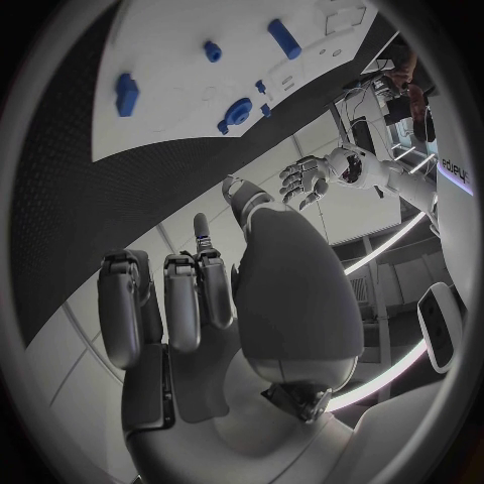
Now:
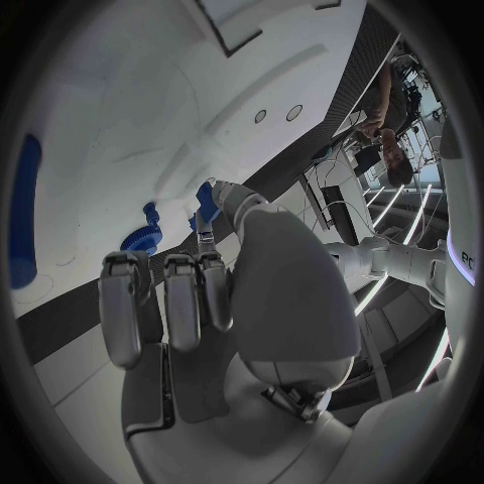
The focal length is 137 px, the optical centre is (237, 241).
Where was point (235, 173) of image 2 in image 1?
[298, 80]
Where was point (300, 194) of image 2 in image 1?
[329, 124]
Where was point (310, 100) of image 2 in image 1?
[346, 47]
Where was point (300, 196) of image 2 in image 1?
[329, 126]
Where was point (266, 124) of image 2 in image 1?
[322, 56]
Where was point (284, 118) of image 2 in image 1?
[331, 55]
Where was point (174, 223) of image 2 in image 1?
[255, 106]
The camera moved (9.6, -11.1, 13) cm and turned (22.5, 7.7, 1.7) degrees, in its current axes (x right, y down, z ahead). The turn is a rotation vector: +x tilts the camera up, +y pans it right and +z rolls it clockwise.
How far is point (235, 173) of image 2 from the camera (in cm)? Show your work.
In image 1: (298, 80)
Lens distortion: too large to triangulate
Estimated depth ~ 18.7 cm
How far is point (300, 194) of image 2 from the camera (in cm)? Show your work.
In image 1: (329, 124)
Lens distortion: too large to triangulate
Estimated depth ~ 127.9 cm
